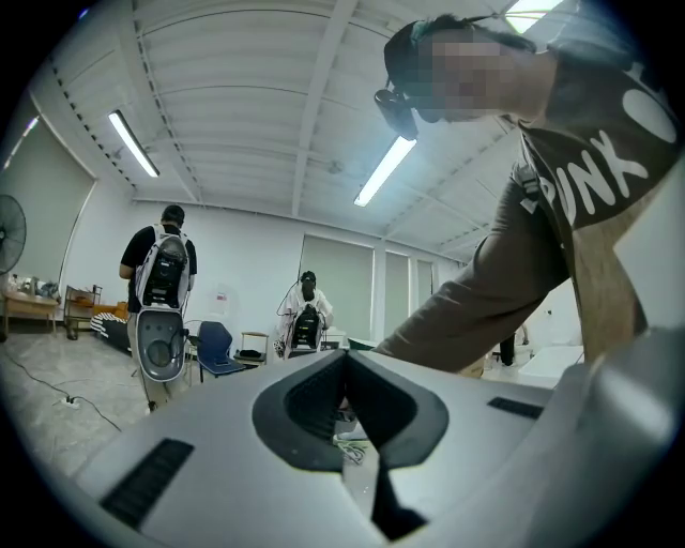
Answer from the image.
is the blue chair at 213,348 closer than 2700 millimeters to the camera Yes
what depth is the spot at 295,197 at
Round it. 225 centimeters
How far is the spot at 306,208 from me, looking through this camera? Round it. 281 centimeters
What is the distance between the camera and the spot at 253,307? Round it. 244 centimeters
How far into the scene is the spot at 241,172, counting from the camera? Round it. 192 centimeters
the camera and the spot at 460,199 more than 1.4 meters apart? Yes
